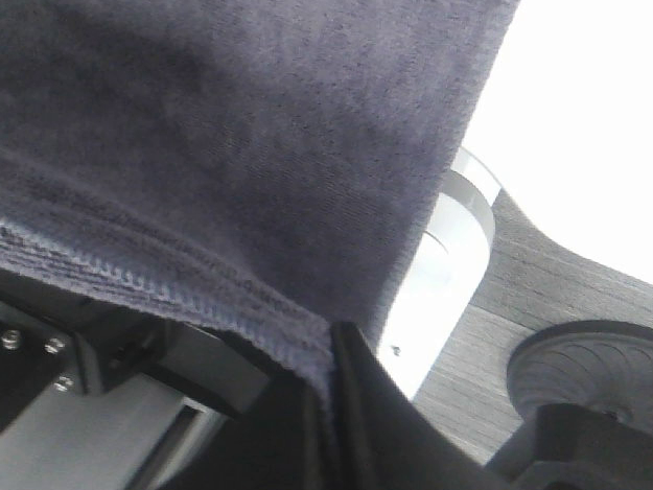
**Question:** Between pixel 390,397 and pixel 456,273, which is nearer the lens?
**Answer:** pixel 390,397

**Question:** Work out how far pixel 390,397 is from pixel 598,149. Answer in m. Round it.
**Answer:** 0.12

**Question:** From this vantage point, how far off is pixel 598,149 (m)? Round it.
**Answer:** 0.16

